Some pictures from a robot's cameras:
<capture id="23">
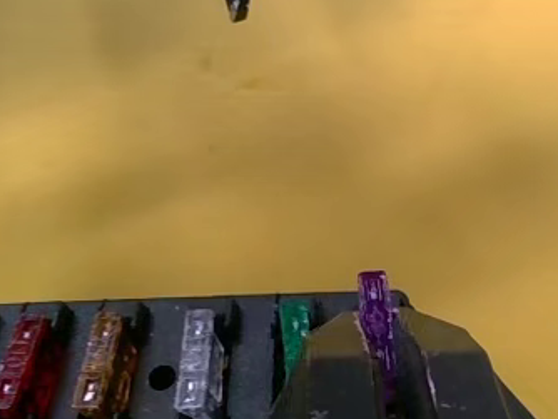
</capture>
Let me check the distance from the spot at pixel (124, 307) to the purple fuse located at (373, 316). 4.9 cm
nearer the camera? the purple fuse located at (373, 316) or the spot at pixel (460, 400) The spot at pixel (460, 400)
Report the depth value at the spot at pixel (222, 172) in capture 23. 17.1 cm
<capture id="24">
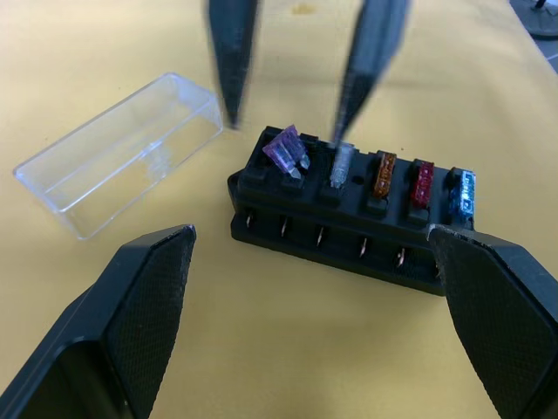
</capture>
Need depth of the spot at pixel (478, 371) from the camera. 7.6 cm
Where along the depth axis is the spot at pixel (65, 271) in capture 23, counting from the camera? 15.5 cm
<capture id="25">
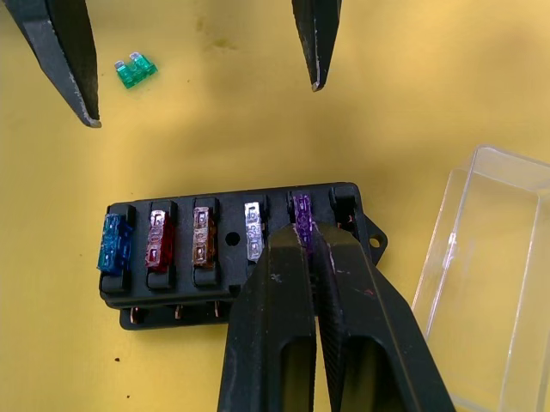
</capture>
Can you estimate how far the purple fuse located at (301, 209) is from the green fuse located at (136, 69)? 11.6 cm
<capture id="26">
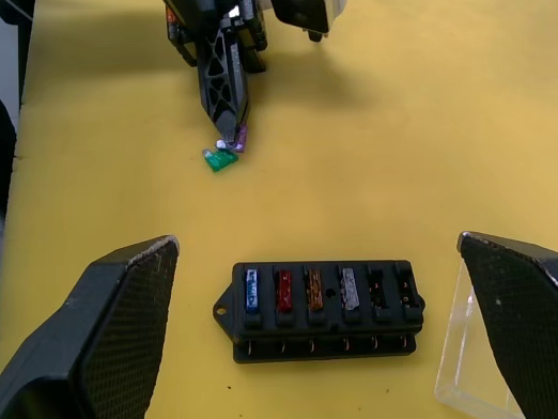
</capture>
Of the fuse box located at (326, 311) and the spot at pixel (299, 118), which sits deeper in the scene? The spot at pixel (299, 118)
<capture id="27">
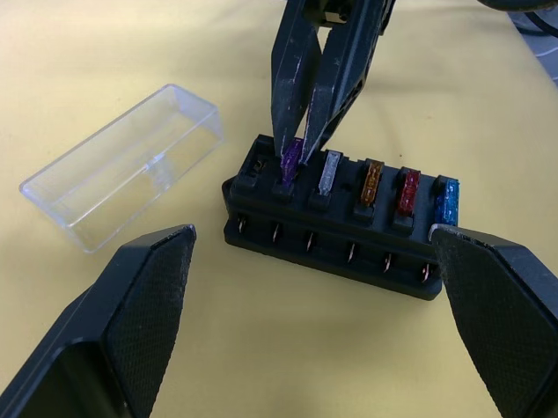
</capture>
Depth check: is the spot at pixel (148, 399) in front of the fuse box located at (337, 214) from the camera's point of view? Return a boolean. True
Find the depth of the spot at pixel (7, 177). 17.1 cm
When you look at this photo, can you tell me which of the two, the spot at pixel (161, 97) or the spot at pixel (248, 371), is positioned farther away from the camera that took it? The spot at pixel (161, 97)
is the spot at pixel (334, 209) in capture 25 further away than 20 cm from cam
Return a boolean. False
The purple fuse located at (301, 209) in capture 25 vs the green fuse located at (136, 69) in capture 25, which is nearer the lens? The purple fuse
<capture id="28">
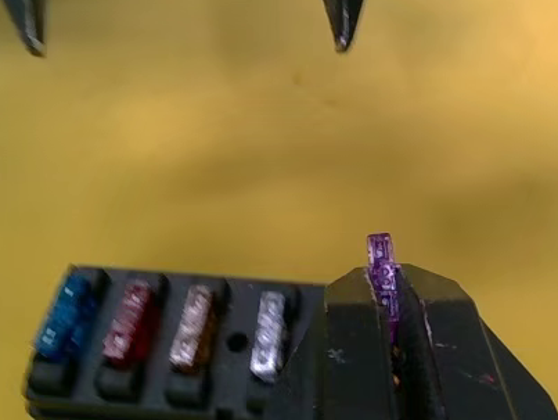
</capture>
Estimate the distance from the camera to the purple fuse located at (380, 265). 10.3 cm
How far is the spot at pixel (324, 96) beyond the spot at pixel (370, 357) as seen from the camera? 12.8 cm
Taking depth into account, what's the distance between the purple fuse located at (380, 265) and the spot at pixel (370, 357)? 3.9 cm
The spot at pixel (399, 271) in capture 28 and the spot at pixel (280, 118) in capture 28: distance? 10.2 cm
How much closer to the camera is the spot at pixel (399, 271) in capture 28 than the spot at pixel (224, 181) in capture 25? 4.6 cm
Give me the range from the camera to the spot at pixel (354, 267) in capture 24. 14.1 cm
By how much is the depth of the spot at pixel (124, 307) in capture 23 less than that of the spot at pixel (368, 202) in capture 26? 12.8 cm
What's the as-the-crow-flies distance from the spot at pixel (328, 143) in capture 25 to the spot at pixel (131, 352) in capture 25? 11.2 cm
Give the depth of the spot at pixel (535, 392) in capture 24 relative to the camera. 6.0 cm
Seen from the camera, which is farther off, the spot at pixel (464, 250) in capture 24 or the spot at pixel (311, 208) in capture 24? The spot at pixel (311, 208) in capture 24
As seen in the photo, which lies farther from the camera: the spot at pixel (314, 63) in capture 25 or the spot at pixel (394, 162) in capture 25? The spot at pixel (394, 162) in capture 25
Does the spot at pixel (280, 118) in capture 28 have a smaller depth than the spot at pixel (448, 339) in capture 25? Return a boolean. False
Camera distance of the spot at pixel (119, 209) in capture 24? 15.3 cm
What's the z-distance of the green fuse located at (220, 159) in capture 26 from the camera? 25.1 cm
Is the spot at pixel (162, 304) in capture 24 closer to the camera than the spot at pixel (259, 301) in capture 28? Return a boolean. True
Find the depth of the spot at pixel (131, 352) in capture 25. 11.8 cm
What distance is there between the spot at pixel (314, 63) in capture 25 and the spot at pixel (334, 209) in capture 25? 4.7 cm
